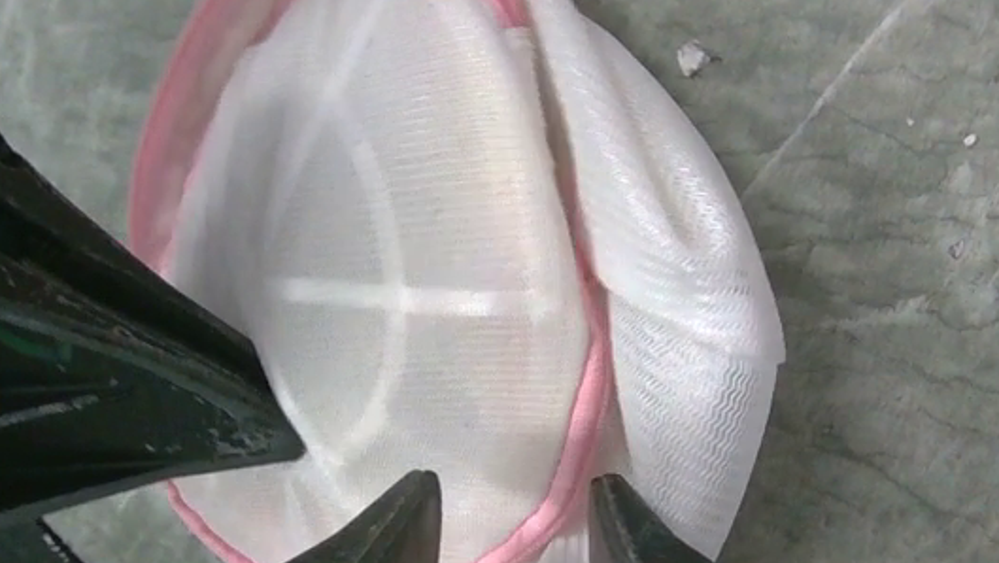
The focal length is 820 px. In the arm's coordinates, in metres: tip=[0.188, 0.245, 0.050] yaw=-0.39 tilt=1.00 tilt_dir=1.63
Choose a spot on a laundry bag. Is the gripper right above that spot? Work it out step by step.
Laundry bag: pixel (433, 197)
Where the gripper would land: (534, 486)
Error right in the picture ≈ -0.012 m
Error up in the picture ≈ 0.053 m
Picture right, in the arm's axes = (cos(yaw), sin(yaw)) = (cos(-0.39), sin(-0.39)) = (0.925, -0.380)
Picture up, in the arm's axes = (-sin(yaw), cos(yaw)) = (0.380, 0.925)
Move = error right * picture right + error up * picture up = -0.012 * (0.925, -0.380) + 0.053 * (0.380, 0.925) = (0.009, 0.054) m
Target = tip + move = (0.188, 0.245) + (0.009, 0.054) = (0.197, 0.299) m
Length of the move = sqrt(0.009^2 + 0.054^2) = 0.055 m
Lined up (within 0.02 m)? 0.055 >= 0.02, so no
